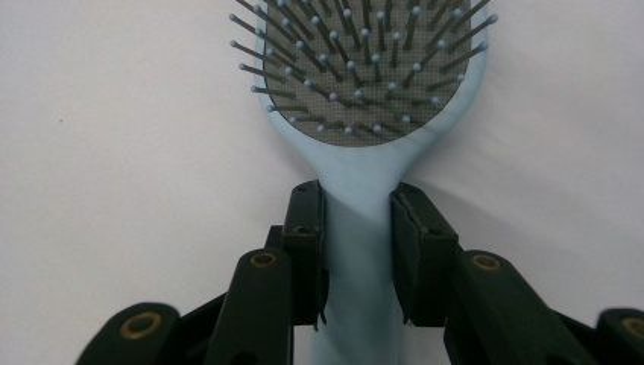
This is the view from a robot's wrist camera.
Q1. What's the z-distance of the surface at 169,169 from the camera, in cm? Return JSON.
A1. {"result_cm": 12.2}

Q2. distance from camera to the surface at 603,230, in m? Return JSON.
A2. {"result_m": 0.105}

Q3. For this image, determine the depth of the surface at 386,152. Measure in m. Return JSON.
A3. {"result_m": 0.081}

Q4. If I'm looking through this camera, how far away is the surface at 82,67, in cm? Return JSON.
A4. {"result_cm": 13.0}

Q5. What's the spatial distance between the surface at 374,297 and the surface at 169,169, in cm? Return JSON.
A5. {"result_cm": 8.6}

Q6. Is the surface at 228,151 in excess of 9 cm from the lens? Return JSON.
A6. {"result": true}

